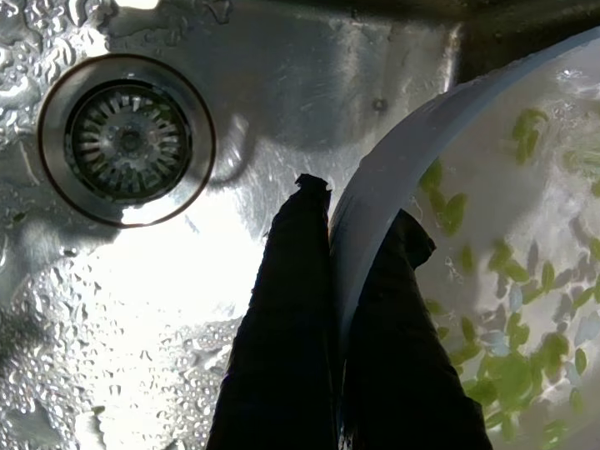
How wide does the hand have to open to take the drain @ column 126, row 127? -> 12.0 cm
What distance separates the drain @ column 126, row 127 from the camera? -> 38.5 cm
